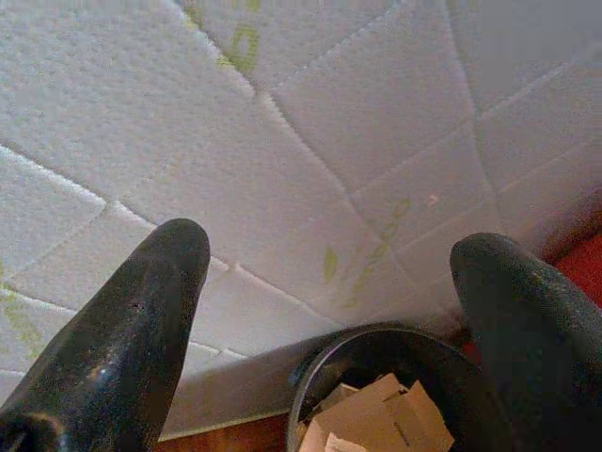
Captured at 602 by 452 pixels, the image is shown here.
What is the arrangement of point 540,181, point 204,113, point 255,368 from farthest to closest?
point 255,368
point 540,181
point 204,113

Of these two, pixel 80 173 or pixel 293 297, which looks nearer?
pixel 80 173

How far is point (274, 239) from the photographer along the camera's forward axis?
0.28m

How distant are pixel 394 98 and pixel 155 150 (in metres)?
0.13

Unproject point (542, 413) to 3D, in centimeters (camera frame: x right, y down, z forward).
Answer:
(4.1, 3.2, 6.7)

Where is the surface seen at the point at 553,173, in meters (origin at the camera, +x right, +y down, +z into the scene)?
(0.216, -0.048, 0.330)

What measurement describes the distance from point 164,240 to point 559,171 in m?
0.36

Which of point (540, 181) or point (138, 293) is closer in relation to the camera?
point (138, 293)

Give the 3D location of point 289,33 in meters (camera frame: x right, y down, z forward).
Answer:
(-0.007, -0.086, 0.168)

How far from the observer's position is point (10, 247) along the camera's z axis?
0.21 meters

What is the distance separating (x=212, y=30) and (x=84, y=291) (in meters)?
0.20

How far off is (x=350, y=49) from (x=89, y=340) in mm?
171

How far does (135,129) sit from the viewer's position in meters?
0.18

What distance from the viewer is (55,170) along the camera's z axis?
18.5 cm

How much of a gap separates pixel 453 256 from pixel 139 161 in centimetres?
16.1

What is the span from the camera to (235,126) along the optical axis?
0.645 ft

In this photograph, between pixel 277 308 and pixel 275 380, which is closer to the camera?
pixel 277 308

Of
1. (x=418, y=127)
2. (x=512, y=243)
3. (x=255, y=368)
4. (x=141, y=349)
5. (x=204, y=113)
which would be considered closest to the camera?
(x=141, y=349)

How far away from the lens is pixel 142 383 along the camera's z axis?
6.3cm

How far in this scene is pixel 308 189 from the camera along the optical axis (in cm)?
25.1

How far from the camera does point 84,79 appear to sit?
0.514 feet

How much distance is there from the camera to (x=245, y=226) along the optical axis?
260 millimetres

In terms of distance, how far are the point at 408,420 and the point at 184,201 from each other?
1.411 feet
